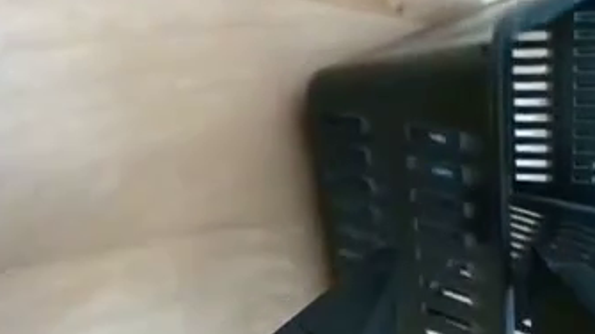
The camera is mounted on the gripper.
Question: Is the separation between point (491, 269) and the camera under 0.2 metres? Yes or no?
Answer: yes

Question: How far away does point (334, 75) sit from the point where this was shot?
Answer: 128 millimetres.

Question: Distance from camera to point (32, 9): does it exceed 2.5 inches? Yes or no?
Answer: yes

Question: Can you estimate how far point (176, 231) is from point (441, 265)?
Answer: Just about 53 millimetres.

